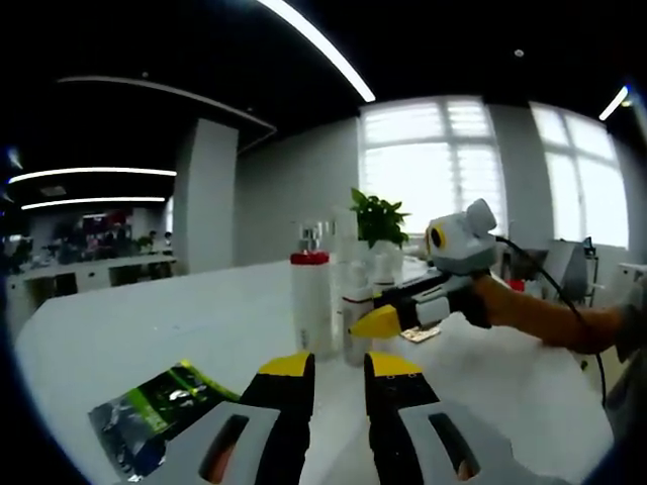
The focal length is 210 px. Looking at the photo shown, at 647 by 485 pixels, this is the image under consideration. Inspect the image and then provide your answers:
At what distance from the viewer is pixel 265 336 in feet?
0.971

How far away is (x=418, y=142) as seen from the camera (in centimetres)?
211.9

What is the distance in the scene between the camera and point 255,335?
0.296 m

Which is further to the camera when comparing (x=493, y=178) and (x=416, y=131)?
(x=416, y=131)

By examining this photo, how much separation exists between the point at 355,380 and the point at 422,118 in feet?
9.100

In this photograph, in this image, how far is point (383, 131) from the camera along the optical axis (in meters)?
2.304

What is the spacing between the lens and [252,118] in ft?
7.923

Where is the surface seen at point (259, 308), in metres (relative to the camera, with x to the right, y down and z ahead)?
(-0.157, 0.111, 0.421)

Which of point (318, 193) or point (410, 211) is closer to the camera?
point (410, 211)

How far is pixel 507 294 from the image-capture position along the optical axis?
177 mm

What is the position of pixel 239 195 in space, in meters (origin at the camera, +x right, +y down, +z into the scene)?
(-1.763, -1.113, 3.595)

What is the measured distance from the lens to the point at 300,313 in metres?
0.234

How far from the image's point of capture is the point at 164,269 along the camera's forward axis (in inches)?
84.72

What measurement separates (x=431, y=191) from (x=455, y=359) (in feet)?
7.463

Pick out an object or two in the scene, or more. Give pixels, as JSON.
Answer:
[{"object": "green packet", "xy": [162, 404]}]

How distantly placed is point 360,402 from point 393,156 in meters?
2.586

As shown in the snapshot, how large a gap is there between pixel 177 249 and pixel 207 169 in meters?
1.110

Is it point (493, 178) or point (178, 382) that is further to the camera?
point (493, 178)
